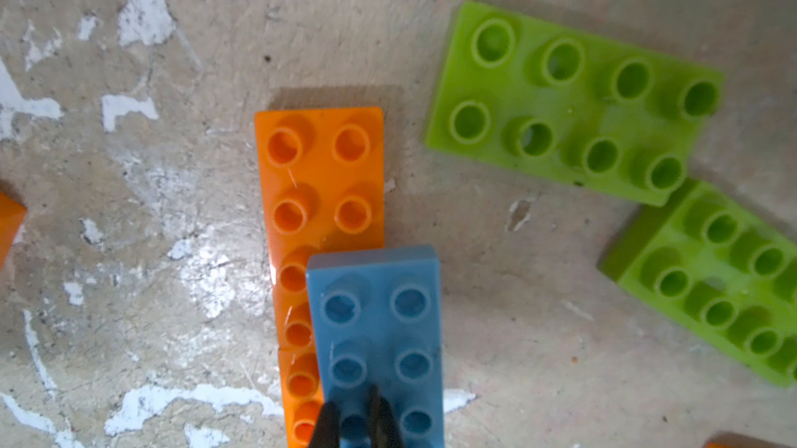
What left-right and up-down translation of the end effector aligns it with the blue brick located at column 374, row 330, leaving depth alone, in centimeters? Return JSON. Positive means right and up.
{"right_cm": 0.5, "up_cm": 2.6}

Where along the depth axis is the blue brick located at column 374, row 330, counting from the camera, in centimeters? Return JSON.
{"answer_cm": 8.7}

